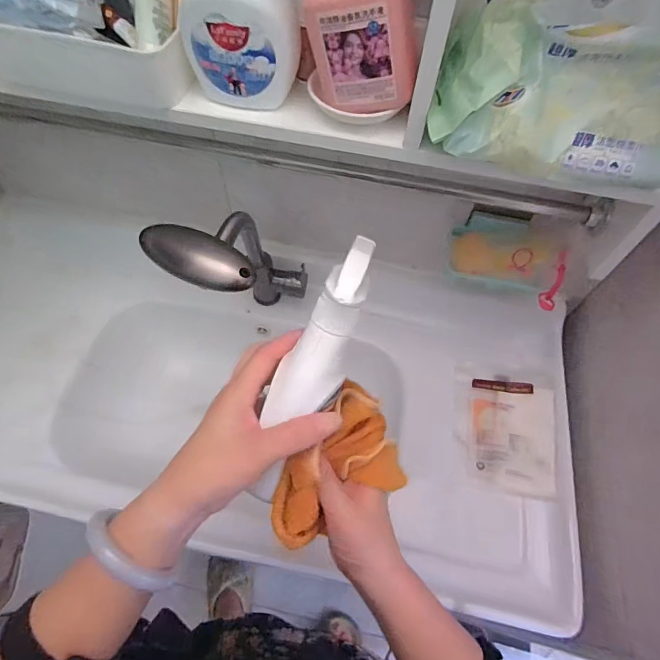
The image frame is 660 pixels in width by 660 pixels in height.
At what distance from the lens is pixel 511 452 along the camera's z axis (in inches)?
23.85

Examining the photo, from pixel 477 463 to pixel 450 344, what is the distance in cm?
19.7

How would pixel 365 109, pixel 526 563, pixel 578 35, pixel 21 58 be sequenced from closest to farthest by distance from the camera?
1. pixel 578 35
2. pixel 365 109
3. pixel 21 58
4. pixel 526 563

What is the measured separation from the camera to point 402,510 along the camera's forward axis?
0.611 m

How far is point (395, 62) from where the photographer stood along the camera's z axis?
0.346m

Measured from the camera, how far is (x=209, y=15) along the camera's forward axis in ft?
1.125

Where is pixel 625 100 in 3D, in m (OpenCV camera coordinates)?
(0.240, -0.185, 0.332)

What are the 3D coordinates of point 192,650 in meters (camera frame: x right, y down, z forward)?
(-0.166, 0.391, 0.512)

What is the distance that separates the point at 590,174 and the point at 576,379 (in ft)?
1.242

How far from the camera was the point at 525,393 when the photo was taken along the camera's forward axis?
652mm

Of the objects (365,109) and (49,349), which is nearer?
(365,109)

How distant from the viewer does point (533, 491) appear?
1.878 ft

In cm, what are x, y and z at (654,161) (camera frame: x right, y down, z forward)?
(27.6, -14.3, 34.8)

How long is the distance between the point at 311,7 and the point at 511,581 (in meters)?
0.670

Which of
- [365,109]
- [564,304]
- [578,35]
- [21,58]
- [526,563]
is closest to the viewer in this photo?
[578,35]

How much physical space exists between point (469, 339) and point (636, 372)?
0.239 meters

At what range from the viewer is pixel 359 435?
33.0 cm

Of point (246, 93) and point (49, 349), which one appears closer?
point (246, 93)

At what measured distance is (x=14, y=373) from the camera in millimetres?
675

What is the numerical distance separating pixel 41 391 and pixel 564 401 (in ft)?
2.671

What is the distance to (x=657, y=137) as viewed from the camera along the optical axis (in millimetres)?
338

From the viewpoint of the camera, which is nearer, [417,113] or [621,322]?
[417,113]

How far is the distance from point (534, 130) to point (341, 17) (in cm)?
18.0
